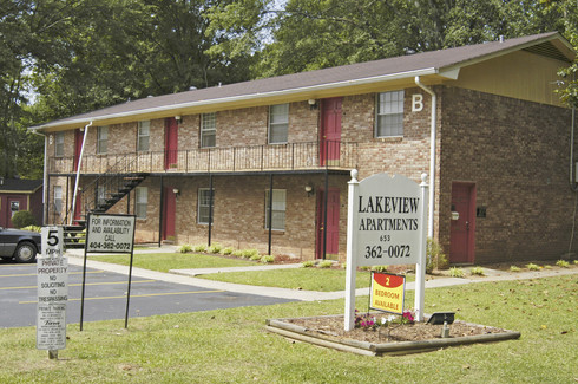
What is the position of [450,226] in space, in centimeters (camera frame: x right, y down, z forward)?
(442, 94, 1969)

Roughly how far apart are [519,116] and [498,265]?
4676mm

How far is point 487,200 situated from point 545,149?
3580mm

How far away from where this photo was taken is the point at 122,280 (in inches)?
672

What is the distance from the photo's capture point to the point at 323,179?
2235 centimetres

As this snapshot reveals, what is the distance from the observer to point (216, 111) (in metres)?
27.1

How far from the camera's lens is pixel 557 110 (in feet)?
76.8

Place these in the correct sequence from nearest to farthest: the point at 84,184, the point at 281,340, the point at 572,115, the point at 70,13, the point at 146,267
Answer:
the point at 281,340
the point at 146,267
the point at 572,115
the point at 84,184
the point at 70,13

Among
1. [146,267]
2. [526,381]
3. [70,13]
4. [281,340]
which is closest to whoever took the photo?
[526,381]

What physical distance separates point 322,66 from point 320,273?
2725 cm

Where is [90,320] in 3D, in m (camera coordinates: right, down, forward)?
(-2.99, 1.94, 10.97)

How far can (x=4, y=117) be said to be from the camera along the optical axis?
139 ft

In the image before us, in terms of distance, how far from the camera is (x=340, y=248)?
21365 millimetres

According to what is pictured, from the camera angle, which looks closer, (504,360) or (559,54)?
(504,360)

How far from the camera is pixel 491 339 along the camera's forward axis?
9.21m

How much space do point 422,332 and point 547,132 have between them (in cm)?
1558

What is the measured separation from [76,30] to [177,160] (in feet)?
63.5

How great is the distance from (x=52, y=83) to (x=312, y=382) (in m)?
50.6

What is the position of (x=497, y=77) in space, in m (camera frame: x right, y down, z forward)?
(6.11, -3.36, 20.96)

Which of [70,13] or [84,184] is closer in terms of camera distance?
[84,184]

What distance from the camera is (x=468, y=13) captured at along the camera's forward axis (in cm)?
3381

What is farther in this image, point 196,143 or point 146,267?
point 196,143

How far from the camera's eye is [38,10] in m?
41.1
